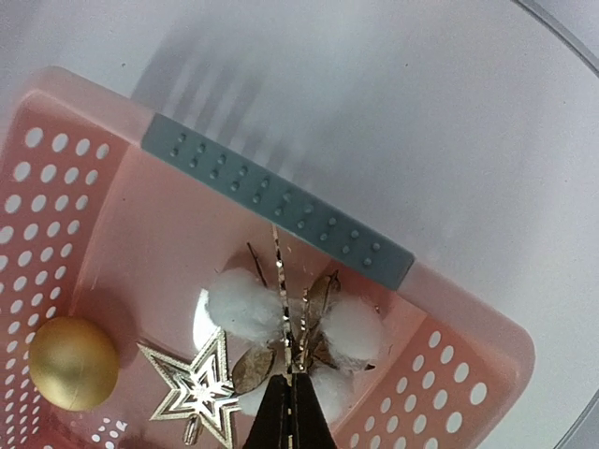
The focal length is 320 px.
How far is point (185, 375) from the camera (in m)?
0.172
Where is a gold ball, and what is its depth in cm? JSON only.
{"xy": [72, 362], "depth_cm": 13.6}
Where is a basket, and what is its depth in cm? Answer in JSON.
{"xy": [55, 168], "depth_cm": 11.6}
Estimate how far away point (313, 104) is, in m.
0.157
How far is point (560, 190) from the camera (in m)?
0.153
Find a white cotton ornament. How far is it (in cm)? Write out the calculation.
Location: (241, 304)
Opposite edges: (213, 283), (280, 336)
Apparent size = sqrt((280 - 213)^2 + (336 - 283)^2) = 85 px
Physical size: about 4.3 cm
Distance from the camera = focal length * physical size / apparent size = 320 * 4.3 / 85 = 16.2 cm
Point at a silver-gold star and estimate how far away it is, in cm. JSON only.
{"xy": [196, 391], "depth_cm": 17.2}
